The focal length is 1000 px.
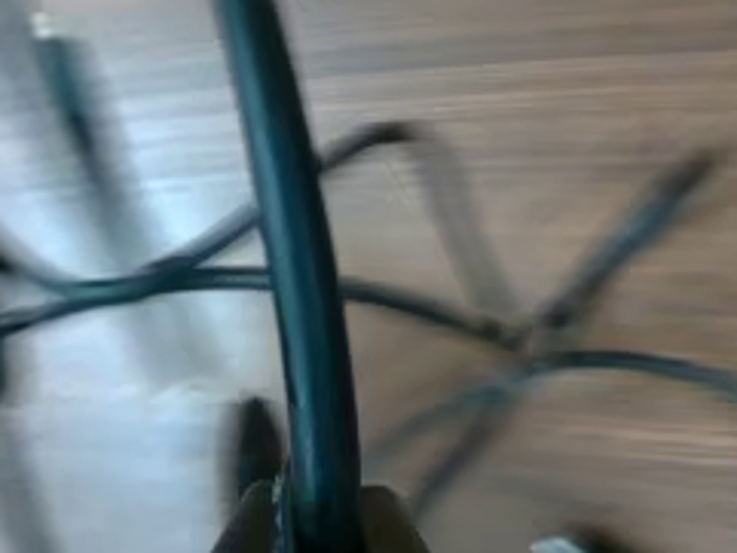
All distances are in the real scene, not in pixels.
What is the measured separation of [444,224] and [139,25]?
0.193 meters

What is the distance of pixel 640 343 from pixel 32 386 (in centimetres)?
27.6

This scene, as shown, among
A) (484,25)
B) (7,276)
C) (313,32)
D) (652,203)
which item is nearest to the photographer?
(652,203)

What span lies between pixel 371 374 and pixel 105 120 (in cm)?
18.8

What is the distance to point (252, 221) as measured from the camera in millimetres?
437

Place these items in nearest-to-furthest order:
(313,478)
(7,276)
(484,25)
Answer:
(313,478)
(484,25)
(7,276)

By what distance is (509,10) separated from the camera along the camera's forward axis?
407 mm

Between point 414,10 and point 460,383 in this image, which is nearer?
point 460,383

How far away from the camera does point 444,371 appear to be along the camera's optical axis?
0.395 metres

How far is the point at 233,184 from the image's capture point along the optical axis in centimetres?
44.3

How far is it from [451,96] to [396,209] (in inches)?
2.07

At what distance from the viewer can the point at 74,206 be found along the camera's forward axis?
475 millimetres

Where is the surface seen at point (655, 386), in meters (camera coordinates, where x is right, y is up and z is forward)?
(0.102, -0.038, 0.365)

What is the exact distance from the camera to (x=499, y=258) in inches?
15.49

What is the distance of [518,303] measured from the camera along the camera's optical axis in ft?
1.271

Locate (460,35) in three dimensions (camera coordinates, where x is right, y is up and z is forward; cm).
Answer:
(3.9, 10.3, 41.4)

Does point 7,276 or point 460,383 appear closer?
point 460,383

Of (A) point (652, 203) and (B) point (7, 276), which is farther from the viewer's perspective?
(B) point (7, 276)

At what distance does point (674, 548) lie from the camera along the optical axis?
0.356 meters

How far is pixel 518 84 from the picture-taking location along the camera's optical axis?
0.401 meters

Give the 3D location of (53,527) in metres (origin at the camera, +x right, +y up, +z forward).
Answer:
(-0.141, -0.111, 0.451)

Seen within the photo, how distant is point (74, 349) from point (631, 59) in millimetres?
278

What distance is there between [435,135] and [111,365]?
0.590ft
